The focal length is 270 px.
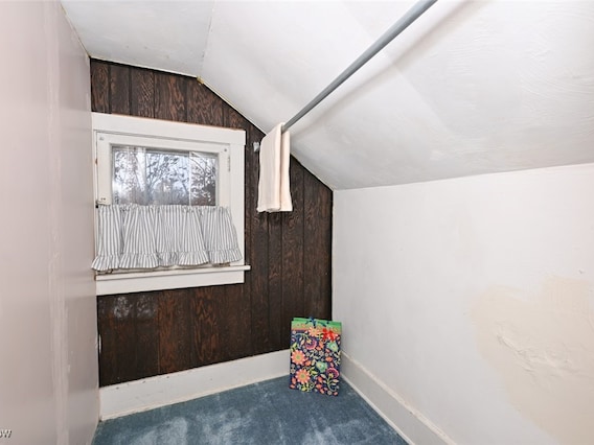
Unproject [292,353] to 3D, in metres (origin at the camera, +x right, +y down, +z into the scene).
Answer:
(-0.04, 0.90, 1.86)

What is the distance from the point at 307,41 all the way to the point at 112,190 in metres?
1.34

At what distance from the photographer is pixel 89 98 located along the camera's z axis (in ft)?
4.69

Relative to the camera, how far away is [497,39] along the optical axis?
0.70 m

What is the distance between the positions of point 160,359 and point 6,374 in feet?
3.67

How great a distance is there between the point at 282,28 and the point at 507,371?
5.03 ft

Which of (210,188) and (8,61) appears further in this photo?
(210,188)

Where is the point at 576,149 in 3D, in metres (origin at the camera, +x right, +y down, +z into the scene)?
(0.81, -0.21, 0.82)

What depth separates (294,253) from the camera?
6.72 ft

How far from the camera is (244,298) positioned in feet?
6.20

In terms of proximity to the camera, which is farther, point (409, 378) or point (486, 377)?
point (409, 378)

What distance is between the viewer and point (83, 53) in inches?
53.0

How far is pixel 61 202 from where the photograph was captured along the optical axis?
102cm

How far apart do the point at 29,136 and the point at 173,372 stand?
59.8 inches

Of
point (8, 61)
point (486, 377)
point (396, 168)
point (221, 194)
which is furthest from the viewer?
point (221, 194)

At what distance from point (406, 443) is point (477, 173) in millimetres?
1384

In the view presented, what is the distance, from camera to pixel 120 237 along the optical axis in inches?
59.4

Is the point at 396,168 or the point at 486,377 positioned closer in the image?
the point at 486,377

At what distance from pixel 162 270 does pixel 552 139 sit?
6.09 feet

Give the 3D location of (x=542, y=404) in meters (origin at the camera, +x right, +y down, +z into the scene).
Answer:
(0.82, 0.61, 0.94)

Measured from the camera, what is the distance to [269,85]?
4.53 feet

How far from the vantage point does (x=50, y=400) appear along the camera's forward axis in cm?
90

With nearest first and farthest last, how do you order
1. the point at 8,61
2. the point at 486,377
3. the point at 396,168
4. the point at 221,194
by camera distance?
1. the point at 8,61
2. the point at 486,377
3. the point at 396,168
4. the point at 221,194
